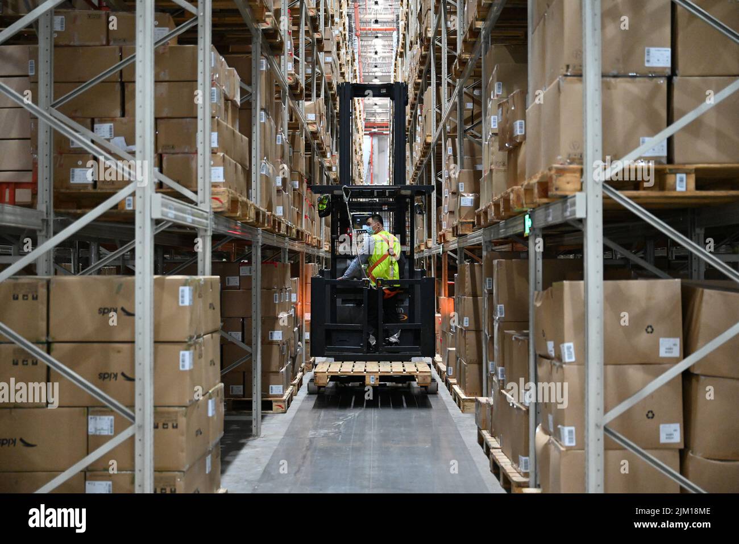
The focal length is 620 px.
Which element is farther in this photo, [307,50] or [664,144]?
[307,50]

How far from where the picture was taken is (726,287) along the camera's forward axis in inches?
143

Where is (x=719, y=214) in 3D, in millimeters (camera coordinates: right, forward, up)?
(2323, 4086, 382)

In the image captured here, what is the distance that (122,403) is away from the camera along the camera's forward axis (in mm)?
3445

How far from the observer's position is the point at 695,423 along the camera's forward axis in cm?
343

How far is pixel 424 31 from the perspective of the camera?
36.1ft

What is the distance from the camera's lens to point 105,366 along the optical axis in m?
3.46

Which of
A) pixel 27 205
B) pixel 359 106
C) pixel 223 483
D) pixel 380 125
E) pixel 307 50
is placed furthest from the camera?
pixel 380 125

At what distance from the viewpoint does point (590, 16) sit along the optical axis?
11.1ft

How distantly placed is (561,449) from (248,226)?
3.64 meters

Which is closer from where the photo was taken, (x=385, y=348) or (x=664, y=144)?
(x=664, y=144)

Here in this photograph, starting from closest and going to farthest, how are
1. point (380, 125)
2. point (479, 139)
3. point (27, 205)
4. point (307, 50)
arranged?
point (27, 205) → point (479, 139) → point (307, 50) → point (380, 125)

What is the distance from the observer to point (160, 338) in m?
3.59

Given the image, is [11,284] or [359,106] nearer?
[11,284]

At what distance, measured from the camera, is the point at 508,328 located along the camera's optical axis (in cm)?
546

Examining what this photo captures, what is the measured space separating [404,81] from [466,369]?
11.5 m

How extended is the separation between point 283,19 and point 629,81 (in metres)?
5.30

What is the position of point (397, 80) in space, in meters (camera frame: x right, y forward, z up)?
(0.96, 21.55, 6.69)

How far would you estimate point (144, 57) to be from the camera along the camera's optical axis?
11.1ft

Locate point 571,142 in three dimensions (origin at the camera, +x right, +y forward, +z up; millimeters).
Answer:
(1154, 3521, 739)

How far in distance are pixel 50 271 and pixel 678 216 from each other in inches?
175

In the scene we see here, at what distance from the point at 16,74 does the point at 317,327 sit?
184 inches

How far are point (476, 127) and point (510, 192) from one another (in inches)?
151
